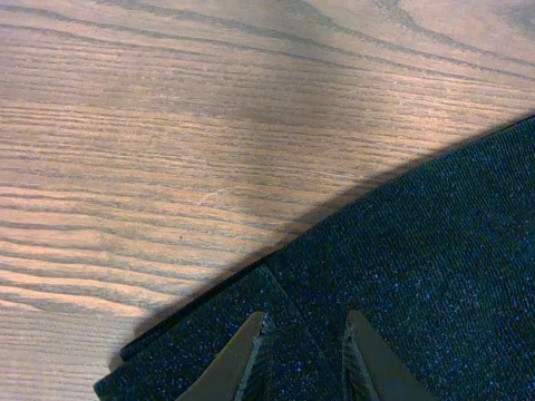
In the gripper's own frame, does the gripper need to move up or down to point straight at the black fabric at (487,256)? Down
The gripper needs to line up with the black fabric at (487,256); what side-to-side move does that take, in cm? Right by 13.5cm
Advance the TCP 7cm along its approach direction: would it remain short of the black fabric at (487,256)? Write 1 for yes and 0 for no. 1
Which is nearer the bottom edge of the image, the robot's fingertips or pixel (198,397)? Pixel (198,397)
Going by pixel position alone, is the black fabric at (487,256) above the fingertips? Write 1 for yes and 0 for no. 1
